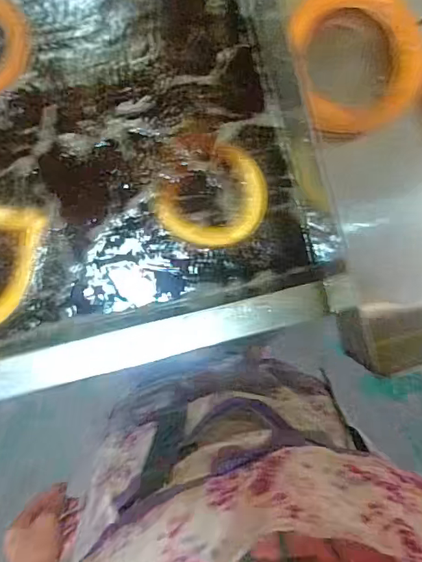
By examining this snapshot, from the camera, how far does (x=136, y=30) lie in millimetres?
597

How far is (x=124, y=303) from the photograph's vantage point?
602 mm

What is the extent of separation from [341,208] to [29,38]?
1.527 feet

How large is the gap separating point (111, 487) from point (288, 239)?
0.34m

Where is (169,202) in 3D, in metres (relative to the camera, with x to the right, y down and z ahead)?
(-0.054, -0.105, 0.608)

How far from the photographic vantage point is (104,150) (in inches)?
23.60

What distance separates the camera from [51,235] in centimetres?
60.0

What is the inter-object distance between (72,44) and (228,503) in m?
0.57

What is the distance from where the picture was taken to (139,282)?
1.992 ft

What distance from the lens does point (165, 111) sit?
23.61 inches

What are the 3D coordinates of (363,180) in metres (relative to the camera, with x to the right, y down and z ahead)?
(0.199, -0.132, 0.588)

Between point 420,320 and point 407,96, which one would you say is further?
point 420,320

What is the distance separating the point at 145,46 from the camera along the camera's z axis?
1.963 feet

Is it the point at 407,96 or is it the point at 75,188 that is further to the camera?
the point at 75,188

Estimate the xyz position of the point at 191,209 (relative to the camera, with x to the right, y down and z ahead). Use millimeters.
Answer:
(-26, -95, 611)

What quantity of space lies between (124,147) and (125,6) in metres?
0.20

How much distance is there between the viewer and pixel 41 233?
0.60 metres

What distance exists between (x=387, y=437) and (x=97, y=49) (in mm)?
1376

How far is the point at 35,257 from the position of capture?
0.60 meters

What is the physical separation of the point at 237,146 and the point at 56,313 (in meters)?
0.31
